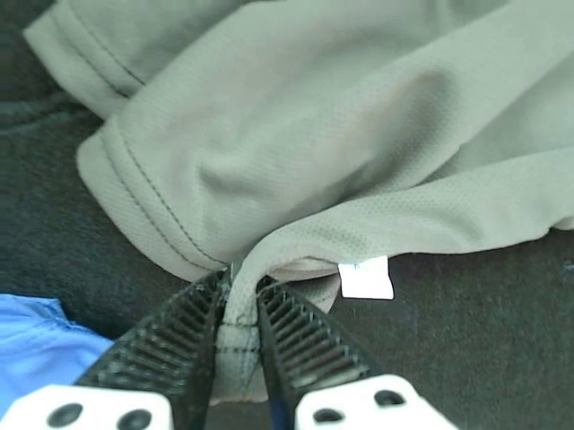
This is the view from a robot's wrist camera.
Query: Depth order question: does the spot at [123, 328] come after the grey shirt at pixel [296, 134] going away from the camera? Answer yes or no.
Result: yes
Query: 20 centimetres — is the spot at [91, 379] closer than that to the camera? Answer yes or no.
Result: yes
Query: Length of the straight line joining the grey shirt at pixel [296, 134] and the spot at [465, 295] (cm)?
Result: That's roughly 11.2 centimetres.
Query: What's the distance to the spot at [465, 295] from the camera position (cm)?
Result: I'd estimate 18.6 centimetres.
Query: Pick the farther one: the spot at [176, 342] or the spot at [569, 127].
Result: The spot at [569, 127] is more distant.
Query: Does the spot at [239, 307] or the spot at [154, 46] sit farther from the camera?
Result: I think the spot at [154, 46].
